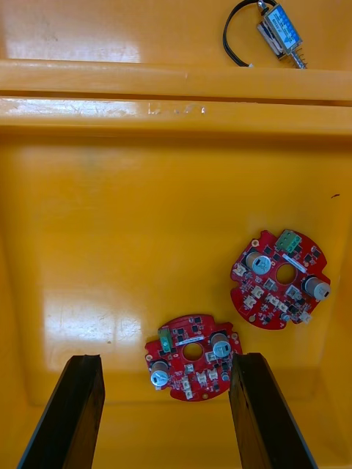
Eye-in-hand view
Q1. Tell me the width of the silver cylinder at (259, 264) in the real world. A rough figure will do.
A1. 2 centimetres

Q2. Which of the silver cylinder at (259, 264) or the red circuit board at (182, 331) is the shorter distance from the camera?
A2. the silver cylinder

Q3. Compute the norm of the vector from the silver cylinder at (259, 264) to the red circuit board at (182, 331). A rough figure will do.
A3. 10 centimetres

